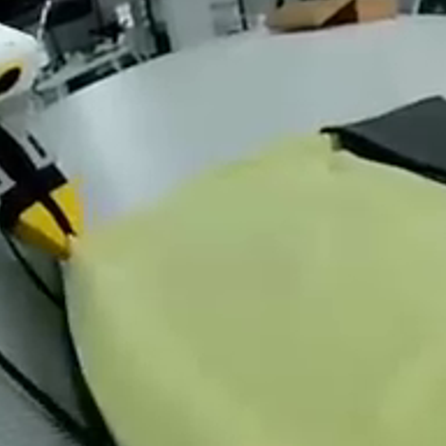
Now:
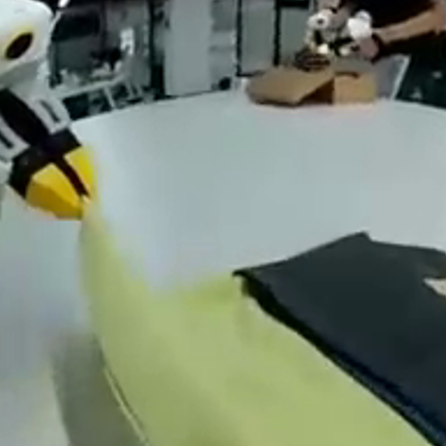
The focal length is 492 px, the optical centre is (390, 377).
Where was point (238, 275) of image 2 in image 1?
[327, 132]
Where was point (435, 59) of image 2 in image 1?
out of view
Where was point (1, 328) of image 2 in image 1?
hidden
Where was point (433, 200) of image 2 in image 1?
out of view
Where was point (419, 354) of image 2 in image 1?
out of view
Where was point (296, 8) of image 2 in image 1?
out of view
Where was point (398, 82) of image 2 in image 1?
out of view
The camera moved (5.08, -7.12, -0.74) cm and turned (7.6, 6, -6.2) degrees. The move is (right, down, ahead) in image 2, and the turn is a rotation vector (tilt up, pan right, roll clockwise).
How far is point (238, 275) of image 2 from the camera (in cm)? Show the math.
In image 1: (327, 132)
Lens distortion: too large to triangulate
Depth ~ 39.2 cm
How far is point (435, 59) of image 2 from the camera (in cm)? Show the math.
In image 1: out of view, so can't triangulate
Depth ~ 145.8 cm
